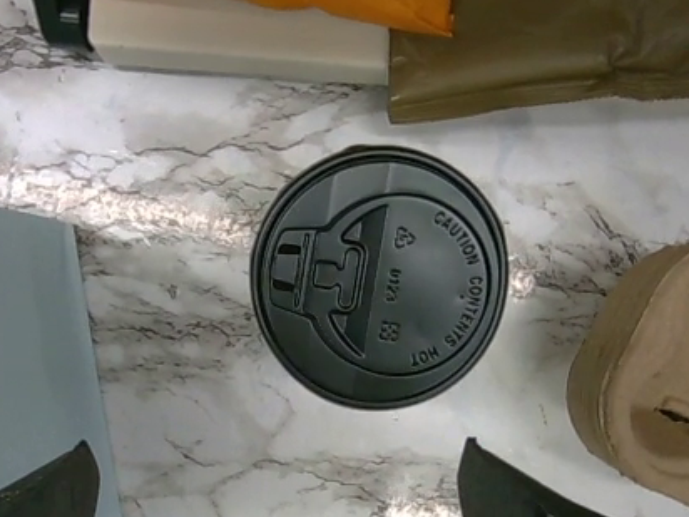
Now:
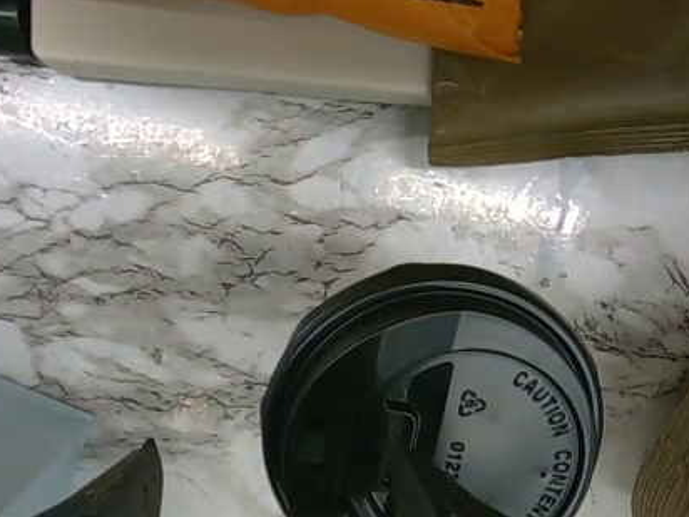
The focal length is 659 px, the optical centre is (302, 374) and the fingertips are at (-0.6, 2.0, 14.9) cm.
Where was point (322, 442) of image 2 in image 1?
[293, 265]
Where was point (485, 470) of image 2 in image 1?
[417, 292]
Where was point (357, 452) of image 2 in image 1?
[319, 277]
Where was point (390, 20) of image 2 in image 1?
[353, 6]
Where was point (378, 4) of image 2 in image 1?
out of view
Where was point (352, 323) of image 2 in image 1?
[310, 178]
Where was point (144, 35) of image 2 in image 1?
[172, 27]
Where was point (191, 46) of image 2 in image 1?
[207, 34]
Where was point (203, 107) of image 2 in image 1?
[215, 91]
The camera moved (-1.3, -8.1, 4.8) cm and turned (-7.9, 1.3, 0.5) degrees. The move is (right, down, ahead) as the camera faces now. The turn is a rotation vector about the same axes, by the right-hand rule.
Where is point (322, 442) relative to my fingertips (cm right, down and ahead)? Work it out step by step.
Match in image 1: (293, 265)
Lens distortion: small
Without the rotation = (293, 265) rotated by (7.9, -1.3, -0.5) degrees = (276, 169)
Shift in y = 169 - 442 = -273 px
Pixels from centre = 169 - 374 = -205 px
Depth = (focal length * move down - pixels from centre * move ahead) / shift = (659 * (-8.1) - (-205) * 4.8) / (-273) = (-5337.9 - (-984)) / (-273) = -4353.9 / (-273) = 15.9 cm
Right of the camera = (x - centre x) * depth / focal length = (322 - 302) * 15.9 / 659 = 0.5 cm
Down from the camera = (y - centre y) * depth / focal length = (442 - 374) * 15.9 / 659 = 1.6 cm
Offset = (right, down, depth) - fingertips = (0.5, 1.6, 15.9) - (-0.6, 2.0, 14.9) = (1.1, -0.4, 1.0) cm
Between the fingers? maybe
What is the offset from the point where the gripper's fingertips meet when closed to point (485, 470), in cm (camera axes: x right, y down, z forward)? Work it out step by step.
Match in image 1: (417, 292)
Lens distortion: small
Without the rotation = (417, 292) rotated by (7.9, -1.3, -0.5) degrees = (403, 197)
Shift in y = 197 - 470 = -273 px
Pixels from centre = 197 - 374 = -177 px
Depth = (focal length * move down - pixels from centre * move ahead) / shift = (659 * (-8.1) - (-177) * 4.8) / (-273) = (-5337.9 - (-849.6)) / (-273) = -4488.3 / (-273) = 16.4 cm
Right of the camera = (x - centre x) * depth / focal length = (485 - 302) * 16.4 / 659 = 4.6 cm
Down from the camera = (y - centre y) * depth / focal length = (470 - 374) * 16.4 / 659 = 2.4 cm
Offset = (right, down, depth) - fingertips = (4.6, 2.4, 16.4) - (-0.6, 2.0, 14.9) = (5.2, 0.4, 1.5) cm
Between the fingers? no
